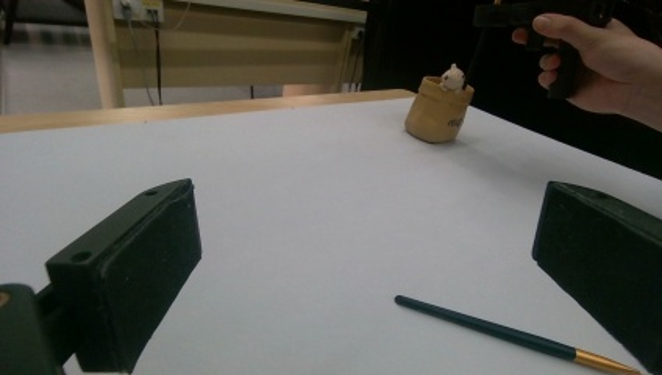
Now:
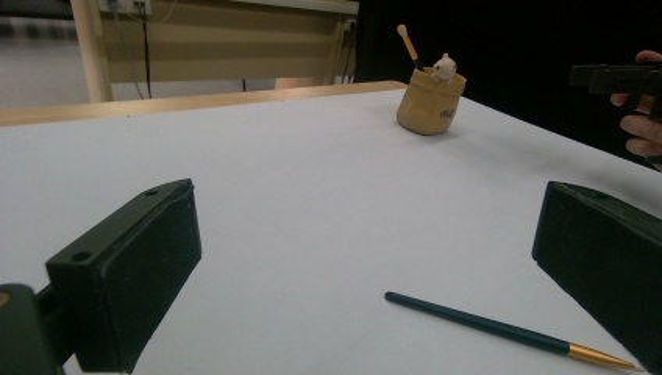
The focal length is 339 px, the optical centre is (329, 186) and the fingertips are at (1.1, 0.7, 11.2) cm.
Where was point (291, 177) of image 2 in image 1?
[301, 182]
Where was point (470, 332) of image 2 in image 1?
[479, 336]
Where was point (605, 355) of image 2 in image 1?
[610, 361]
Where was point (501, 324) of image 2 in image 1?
[508, 329]
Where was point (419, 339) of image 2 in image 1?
[427, 342]
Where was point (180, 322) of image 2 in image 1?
[181, 322]
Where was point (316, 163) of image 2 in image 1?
[325, 169]
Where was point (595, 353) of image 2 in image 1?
[601, 360]
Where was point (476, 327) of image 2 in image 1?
[484, 331]
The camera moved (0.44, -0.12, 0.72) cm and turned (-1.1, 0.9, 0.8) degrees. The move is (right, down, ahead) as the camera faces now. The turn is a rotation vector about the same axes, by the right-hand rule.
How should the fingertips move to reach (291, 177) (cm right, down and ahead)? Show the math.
In image 1: (301, 182)
Lens distortion: small
Without the rotation = (301, 182) rotated by (1.1, -0.9, -0.8) degrees = (296, 176)
Disparity in x = 296 - 291 = 5 px, too small to triangulate
Depth by eye ≈ 31.4 cm
Right of the camera = (x - centre x) · depth / focal length = (291 - 329) · 31.4 / 339 = -3.5 cm
Down from the camera = (y - centre y) · depth / focal length = (177 - 186) · 31.4 / 339 = -0.8 cm
Offset = (right, down, depth) - fingertips = (-3.5, -0.8, 31.4) - (1.1, 0.7, 11.2) = (-4.6, -1.5, 20.2) cm
Between the fingers? no
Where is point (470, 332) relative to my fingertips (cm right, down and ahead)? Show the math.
In image 1: (479, 336)
Lens distortion: small
Without the rotation = (479, 336) rotated by (1.1, -0.9, -0.8) degrees = (473, 325)
Disparity in y = 325 - 332 = -7 px, too small to triangulate
Depth by eye ≈ 20.1 cm
Right of the camera = (x - centre x) · depth / focal length = (470 - 329) · 20.1 / 339 = 8.4 cm
Down from the camera = (y - centre y) · depth / focal length = (332 - 186) · 20.1 / 339 = 8.7 cm
Offset = (right, down, depth) - fingertips = (8.4, 8.7, 20.1) - (1.1, 0.7, 11.2) = (7.3, 8.0, 8.9) cm
Between the fingers? no
